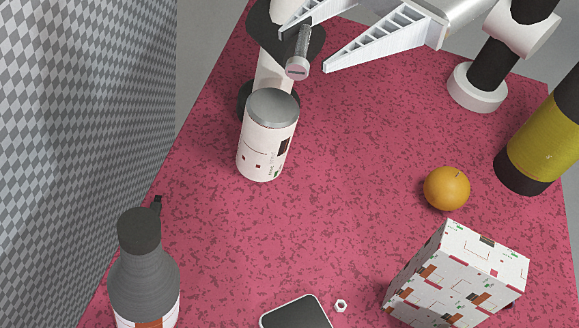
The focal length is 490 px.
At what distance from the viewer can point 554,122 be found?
25.55 inches

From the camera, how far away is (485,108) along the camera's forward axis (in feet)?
2.72

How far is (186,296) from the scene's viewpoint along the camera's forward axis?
1.812ft

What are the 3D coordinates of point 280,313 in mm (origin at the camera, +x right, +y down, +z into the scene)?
(-10, 169, 554)

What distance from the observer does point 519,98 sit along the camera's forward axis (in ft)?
2.92

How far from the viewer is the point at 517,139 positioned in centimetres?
71.6

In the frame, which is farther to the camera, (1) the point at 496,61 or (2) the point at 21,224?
(1) the point at 496,61

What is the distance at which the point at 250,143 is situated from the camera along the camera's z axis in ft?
1.98

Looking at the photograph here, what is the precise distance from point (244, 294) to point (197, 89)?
140.5cm

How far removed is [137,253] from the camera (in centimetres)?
34.4

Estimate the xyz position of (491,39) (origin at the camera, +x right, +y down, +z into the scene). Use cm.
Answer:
(32.0, -19.8, 77.3)

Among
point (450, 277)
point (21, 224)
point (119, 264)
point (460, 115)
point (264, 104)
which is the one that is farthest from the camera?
point (460, 115)

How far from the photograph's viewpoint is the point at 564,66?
8.058 feet

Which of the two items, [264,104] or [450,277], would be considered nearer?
[450,277]

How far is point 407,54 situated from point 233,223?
1.605 ft

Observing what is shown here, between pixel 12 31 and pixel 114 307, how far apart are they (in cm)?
31.4

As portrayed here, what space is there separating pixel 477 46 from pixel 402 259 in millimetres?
2065
